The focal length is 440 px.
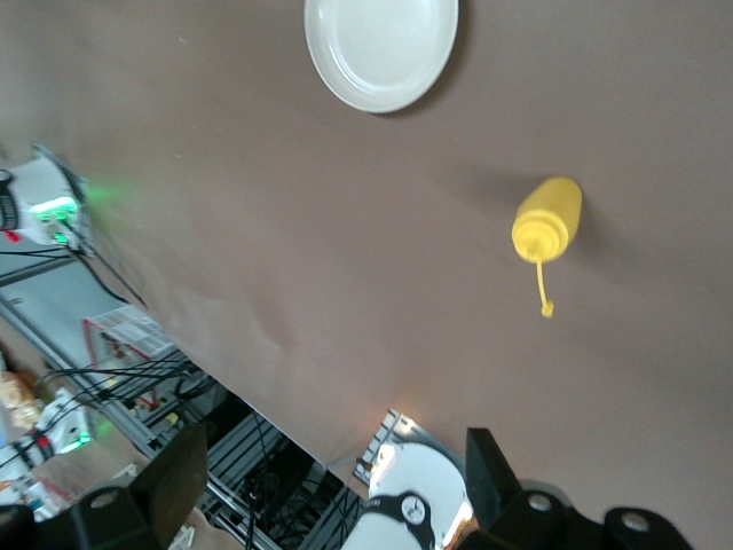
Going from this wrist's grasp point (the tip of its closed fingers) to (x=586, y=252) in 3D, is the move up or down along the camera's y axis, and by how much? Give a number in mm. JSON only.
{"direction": "up", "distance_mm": 88}

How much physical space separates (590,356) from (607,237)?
6.19 inches

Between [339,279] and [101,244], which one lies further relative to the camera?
[101,244]

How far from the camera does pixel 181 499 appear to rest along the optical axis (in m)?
0.130

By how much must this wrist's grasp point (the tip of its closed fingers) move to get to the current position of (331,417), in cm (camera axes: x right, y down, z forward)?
(-6.3, 21.2, 69.2)

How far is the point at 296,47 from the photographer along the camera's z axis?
23.52 inches

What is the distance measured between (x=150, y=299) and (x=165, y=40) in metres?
0.572

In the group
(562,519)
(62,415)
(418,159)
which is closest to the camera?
(562,519)

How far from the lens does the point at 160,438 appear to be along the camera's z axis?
154.4 centimetres

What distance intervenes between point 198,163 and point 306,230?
0.247 m

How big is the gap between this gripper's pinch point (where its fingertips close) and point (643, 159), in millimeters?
443

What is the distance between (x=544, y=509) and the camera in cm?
10.1

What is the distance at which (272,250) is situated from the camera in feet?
2.516

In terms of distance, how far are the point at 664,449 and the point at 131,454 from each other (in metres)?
1.554

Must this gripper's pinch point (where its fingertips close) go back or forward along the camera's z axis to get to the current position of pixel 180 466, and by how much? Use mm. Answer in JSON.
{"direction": "back", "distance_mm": 35}

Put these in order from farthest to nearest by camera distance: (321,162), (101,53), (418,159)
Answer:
(101,53)
(321,162)
(418,159)

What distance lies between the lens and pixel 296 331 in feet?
2.676

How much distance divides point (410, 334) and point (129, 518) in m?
0.597

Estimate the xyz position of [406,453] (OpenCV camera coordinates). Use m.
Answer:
(0.062, 0.299, 0.751)

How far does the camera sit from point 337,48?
0.561 meters

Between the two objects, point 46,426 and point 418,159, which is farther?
point 46,426

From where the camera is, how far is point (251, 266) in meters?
0.810

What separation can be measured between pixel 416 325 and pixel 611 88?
39.1cm

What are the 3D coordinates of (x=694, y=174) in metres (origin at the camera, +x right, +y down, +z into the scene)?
(0.319, -0.100, 0.431)

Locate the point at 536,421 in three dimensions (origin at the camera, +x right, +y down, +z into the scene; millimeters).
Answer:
(237, 205, 628)

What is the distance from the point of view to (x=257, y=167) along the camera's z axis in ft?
2.341

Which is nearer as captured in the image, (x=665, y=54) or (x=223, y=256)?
(x=665, y=54)
